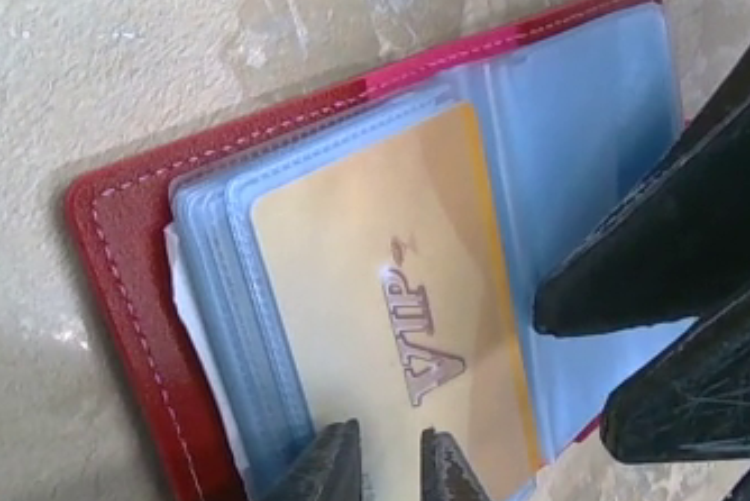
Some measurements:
to reach the red cover at <117, 205> do the jaws go right? Write 1 for yes and 0 for no. 0
Along the tool's pointing axis, how far past the tip is the red cover at <117, 205>, in millimetres? Number only. 14
How far away from the viewer does the gold card at <382, 252> sit, in millimetres? Number only. 153
